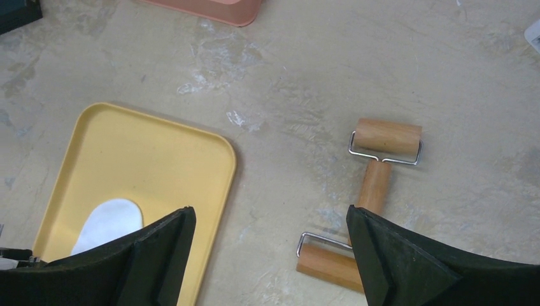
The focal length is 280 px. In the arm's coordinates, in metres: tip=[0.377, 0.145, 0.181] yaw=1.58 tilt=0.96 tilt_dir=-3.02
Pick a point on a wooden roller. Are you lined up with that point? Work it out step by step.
Wooden roller: at (376, 182)
Going straight down, the gripper lands at: (297, 199)
Error right in the image: about 0.080 m
Error up in the image: about 0.017 m
Image right, in the arm's axes = (cos(yaw), sin(yaw)) = (cos(1.58), sin(1.58)) = (-0.009, 1.000)
Image up, in the arm's axes = (-sin(yaw), cos(yaw)) = (-1.000, -0.009)
Move = error right * image right + error up * image up = 0.080 * (-0.009, 1.000) + 0.017 * (-1.000, -0.009) = (-0.018, 0.080) m
Goal = tip + move = (0.377, 0.145) + (-0.018, 0.080) = (0.359, 0.225) m
Length of the move = sqrt((-0.018)^2 + 0.080^2) = 0.082 m
Lined up (within 0.02 m)? 0.082 >= 0.02, so no
